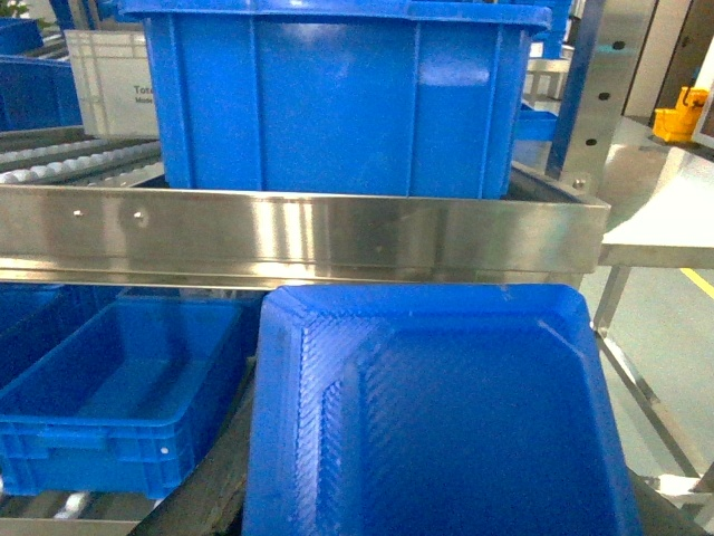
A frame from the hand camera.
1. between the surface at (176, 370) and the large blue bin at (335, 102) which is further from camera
The surface at (176, 370) is the farther one.
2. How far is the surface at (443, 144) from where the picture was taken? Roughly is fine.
Depth: 398 mm.
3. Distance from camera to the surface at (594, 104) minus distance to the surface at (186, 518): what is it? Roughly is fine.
by 436 mm
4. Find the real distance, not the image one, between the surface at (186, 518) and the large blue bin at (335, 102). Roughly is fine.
Estimated: 372 mm.
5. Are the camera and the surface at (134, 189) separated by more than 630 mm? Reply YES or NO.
NO
